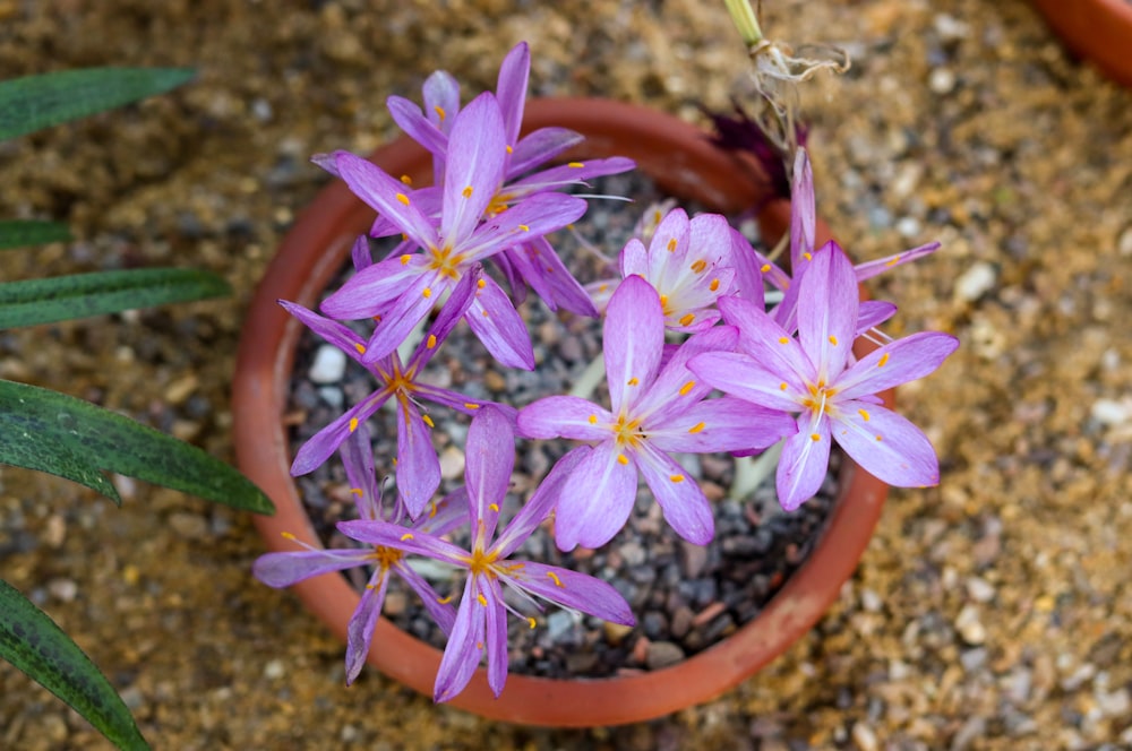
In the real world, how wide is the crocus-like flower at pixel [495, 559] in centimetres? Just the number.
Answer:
6.6
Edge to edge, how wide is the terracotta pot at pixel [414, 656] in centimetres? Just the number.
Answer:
18.7
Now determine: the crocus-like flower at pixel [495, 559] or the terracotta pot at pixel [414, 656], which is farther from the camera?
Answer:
terracotta pot
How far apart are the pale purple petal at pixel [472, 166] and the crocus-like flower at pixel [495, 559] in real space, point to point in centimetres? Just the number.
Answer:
9.1
